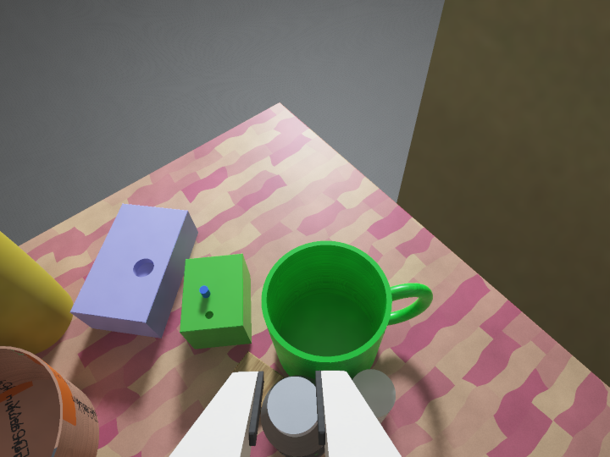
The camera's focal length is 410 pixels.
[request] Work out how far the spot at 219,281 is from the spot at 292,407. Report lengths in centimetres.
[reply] 14
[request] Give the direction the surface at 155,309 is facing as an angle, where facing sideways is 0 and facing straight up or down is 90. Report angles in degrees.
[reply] 1
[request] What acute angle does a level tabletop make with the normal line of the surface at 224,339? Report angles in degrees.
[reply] 0
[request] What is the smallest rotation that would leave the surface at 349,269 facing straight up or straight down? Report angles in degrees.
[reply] 90
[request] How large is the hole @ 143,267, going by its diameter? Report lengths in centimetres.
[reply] 2
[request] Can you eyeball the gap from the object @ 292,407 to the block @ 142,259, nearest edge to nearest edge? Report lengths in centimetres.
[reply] 12
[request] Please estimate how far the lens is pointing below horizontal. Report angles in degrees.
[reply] 57
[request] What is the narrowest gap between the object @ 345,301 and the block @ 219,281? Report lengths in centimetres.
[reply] 2
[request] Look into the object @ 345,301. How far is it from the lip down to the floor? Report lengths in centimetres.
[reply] 8
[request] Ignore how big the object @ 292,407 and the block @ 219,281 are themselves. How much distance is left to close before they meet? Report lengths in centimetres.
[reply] 6
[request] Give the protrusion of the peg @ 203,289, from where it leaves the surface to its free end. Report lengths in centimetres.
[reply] 1
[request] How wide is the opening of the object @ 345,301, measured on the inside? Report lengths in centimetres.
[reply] 8
